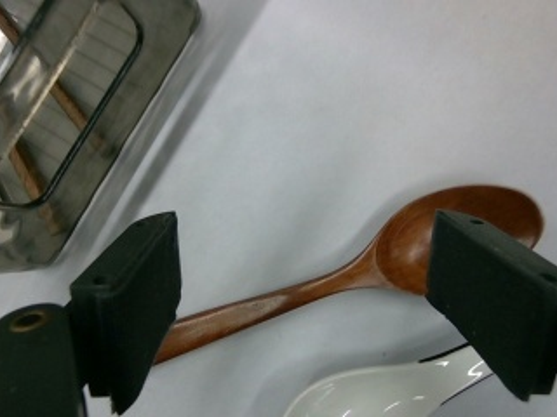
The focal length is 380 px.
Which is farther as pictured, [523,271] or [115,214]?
[115,214]

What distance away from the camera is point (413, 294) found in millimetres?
155

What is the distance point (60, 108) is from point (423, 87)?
0.569 ft

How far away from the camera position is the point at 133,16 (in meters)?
0.139

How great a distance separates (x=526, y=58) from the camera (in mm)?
169

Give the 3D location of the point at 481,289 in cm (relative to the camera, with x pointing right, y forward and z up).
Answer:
(4.3, 8.0, -1.7)

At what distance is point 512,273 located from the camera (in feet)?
0.235

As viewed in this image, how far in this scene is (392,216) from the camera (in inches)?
6.23

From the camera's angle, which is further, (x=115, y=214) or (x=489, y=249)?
(x=115, y=214)

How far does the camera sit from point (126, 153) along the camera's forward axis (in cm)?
18.0

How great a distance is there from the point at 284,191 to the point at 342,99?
0.165ft

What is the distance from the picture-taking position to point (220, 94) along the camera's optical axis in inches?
7.05

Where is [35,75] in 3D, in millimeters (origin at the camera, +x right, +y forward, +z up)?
(-74, 114, 41)

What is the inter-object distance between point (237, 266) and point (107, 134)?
81mm

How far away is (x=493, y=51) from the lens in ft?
0.558

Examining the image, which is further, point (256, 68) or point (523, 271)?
point (256, 68)

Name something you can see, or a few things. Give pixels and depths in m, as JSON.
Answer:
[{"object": "wooden spoon", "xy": [342, 278], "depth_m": 0.161}, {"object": "white ceramic spoon", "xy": [376, 391], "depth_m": 0.154}]

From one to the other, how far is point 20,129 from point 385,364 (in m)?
0.164
